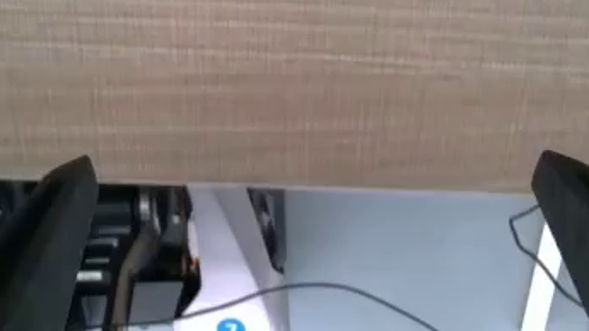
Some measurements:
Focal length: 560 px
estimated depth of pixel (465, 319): 1183 mm.
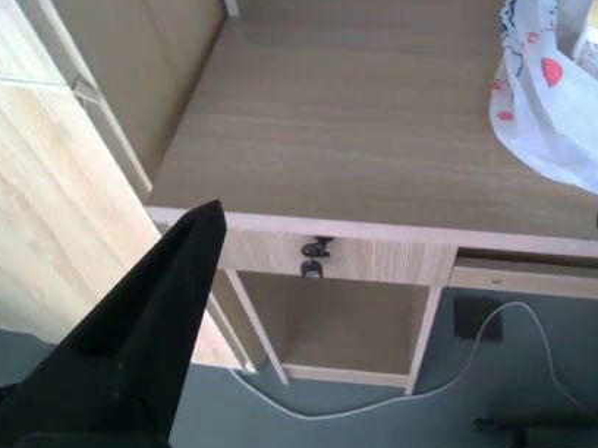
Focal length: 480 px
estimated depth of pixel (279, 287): 900 mm.
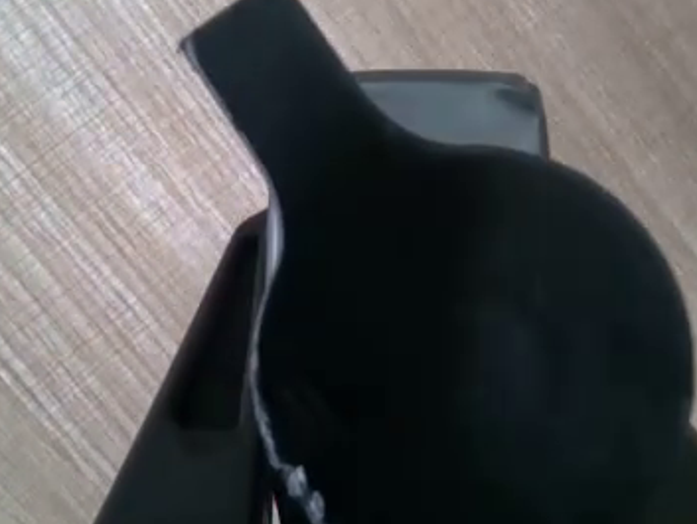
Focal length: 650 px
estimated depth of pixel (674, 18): 224 mm.
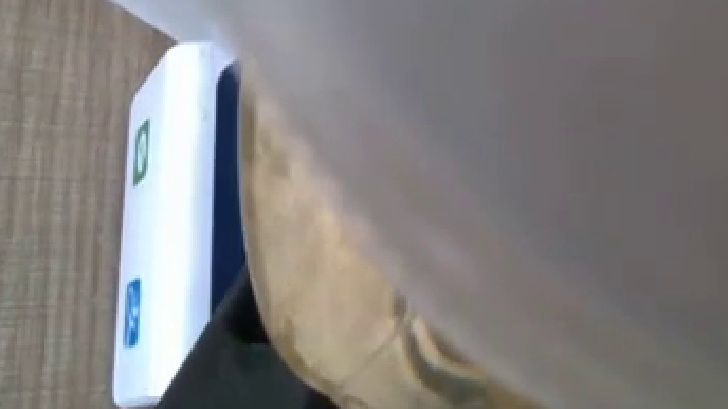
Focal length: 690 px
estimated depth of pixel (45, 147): 215 mm.
